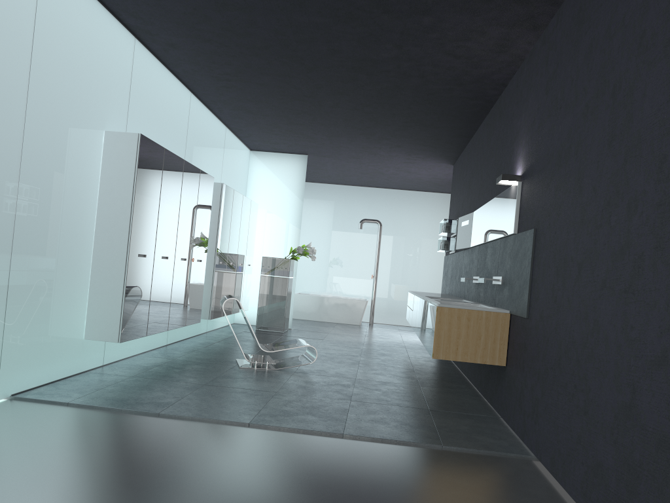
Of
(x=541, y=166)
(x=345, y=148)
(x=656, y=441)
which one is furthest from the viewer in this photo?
(x=345, y=148)

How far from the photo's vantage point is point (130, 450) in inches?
154

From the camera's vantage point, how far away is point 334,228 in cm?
1630

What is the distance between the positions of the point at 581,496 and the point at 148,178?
5158mm

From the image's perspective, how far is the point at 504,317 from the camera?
582 centimetres

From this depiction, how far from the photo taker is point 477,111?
27.2 feet

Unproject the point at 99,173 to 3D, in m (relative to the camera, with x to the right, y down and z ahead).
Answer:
(-2.48, -0.95, 6.13)

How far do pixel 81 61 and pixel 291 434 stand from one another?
4.02 m

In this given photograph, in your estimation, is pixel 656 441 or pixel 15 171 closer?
pixel 656 441

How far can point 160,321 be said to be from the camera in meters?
7.17

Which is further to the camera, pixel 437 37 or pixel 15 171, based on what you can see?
pixel 437 37

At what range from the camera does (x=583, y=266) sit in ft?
12.8

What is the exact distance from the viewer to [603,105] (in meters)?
3.79

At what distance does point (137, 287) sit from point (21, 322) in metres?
1.50

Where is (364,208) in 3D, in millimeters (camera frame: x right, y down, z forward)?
(834, -1555, 16249)

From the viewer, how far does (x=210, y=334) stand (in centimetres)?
1035

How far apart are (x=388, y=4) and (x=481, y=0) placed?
2.74ft

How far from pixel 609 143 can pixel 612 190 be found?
1.11ft

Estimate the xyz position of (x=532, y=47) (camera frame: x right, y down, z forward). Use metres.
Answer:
(2.03, -2.22, 5.95)

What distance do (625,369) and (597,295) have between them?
613mm

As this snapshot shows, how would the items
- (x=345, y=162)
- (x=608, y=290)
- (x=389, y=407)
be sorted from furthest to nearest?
(x=345, y=162) → (x=389, y=407) → (x=608, y=290)

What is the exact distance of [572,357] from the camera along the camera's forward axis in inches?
155
